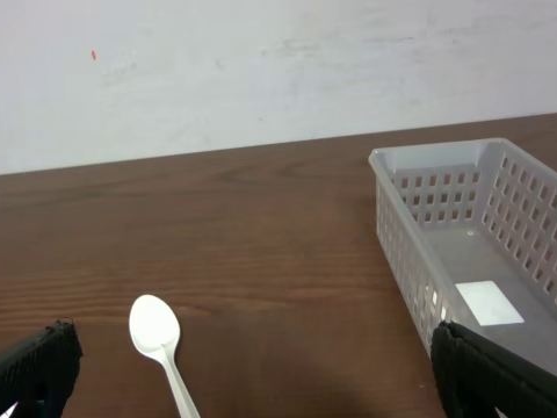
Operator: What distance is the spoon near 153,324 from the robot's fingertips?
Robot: Approx. 23.9 cm.
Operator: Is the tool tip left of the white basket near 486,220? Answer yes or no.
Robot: Yes.
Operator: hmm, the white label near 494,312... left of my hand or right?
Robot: Right.
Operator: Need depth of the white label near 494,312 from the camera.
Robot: Approx. 28.9 cm.
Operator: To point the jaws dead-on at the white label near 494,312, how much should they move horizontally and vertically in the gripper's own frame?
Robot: 18.9 cm right and 12.7 cm down.
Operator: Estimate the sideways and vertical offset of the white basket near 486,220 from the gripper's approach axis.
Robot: 22.0 cm right and 9.1 cm down.
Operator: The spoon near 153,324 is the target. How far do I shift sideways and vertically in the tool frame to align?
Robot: 8.0 cm left and 15.1 cm down.
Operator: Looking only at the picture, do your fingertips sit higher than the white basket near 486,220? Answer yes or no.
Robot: No.
